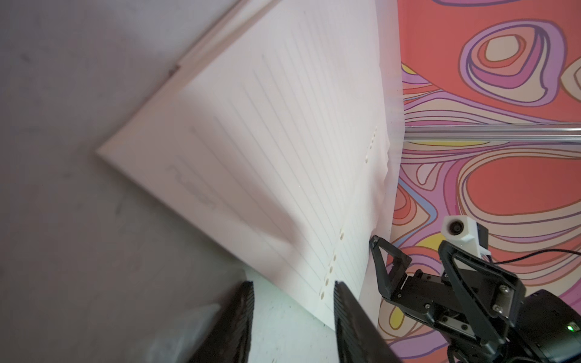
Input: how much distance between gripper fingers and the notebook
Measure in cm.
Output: 7.3 cm
